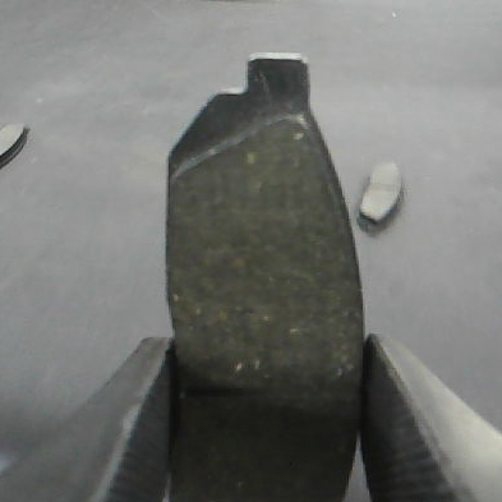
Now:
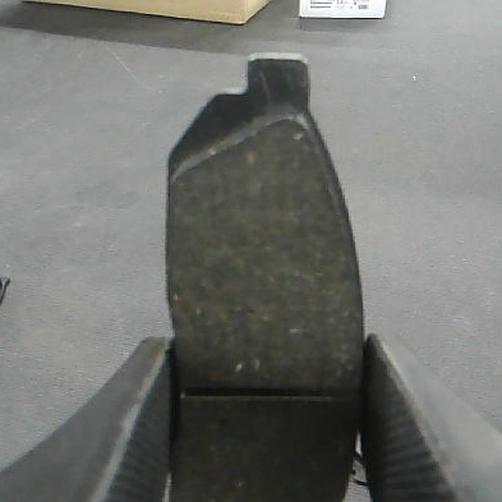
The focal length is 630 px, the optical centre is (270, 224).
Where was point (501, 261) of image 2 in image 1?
[463, 121]
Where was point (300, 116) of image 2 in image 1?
moved
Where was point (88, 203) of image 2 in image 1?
[151, 100]
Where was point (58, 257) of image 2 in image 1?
[136, 131]
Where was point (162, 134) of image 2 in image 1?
[198, 56]
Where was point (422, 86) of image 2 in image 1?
[400, 20]
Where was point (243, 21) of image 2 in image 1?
out of view
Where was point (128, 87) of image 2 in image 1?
[163, 26]
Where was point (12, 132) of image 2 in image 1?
[76, 58]
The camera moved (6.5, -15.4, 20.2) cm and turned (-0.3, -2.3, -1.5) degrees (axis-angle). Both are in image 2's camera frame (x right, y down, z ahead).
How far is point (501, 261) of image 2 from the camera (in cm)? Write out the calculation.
Match in image 1: (463, 121)
Lens distortion: small
Corrected for the turn = (463, 121) rotated by (0.3, 2.3, 1.5) degrees = (494, 122)
Shift in y = 122 - 261 = -139 px
Pixels from centre = 122 - 224 = -102 px
Depth = (focal length * move down - pixels from centre * move ahead) / shift = (630 * (-15.4) - (-102) * 20.2) / (-139) = (-9702 - (-2060.4)) / (-139) = -7641.6 / (-139) = 55.0 cm
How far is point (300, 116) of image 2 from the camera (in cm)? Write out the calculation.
Match in image 1: it moved, so can't triangulate
Depth: about 11.0 cm
